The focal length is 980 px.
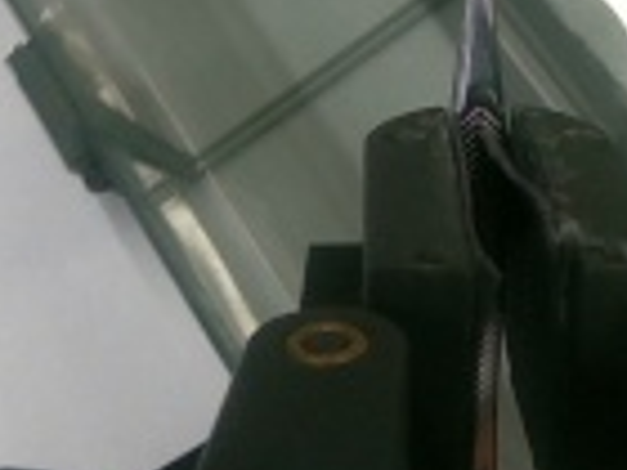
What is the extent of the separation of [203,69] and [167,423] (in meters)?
0.07

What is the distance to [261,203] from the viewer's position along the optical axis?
180 millimetres

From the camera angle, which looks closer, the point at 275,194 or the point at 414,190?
the point at 414,190

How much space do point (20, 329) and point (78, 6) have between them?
0.211 ft

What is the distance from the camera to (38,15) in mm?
199

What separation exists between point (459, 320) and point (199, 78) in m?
0.12

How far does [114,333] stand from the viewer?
18.5 centimetres

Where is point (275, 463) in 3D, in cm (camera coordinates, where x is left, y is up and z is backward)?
(0.2, -1.4, -6.2)

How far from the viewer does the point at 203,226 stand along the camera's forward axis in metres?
0.18

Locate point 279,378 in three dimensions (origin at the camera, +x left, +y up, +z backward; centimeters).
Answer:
(0.2, -1.0, -7.1)

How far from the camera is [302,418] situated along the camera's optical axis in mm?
67

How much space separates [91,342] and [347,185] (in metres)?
0.06

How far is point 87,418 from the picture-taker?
0.603 ft

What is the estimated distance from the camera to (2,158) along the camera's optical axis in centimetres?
19.7

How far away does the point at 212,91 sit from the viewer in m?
0.19

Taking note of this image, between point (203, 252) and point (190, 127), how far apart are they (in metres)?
0.02

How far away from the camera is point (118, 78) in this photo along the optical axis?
193 mm

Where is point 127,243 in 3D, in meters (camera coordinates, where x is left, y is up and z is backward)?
(0.034, -0.002, -0.187)

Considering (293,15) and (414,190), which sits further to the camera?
(293,15)
